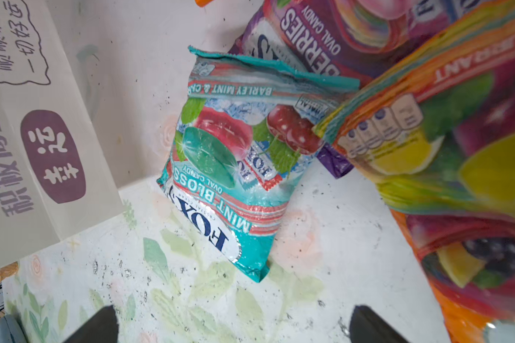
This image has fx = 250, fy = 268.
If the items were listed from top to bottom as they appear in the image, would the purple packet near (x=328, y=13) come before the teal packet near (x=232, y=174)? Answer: yes
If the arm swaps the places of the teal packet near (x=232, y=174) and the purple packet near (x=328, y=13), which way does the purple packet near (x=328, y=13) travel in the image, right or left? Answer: left
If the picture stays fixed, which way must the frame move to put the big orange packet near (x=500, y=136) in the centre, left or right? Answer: right
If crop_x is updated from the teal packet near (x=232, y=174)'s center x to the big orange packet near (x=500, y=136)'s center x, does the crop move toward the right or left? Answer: right
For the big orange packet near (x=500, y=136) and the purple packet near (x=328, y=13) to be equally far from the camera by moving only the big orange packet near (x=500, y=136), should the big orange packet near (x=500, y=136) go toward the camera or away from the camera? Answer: away from the camera
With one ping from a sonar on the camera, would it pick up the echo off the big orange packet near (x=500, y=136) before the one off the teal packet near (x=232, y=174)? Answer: yes
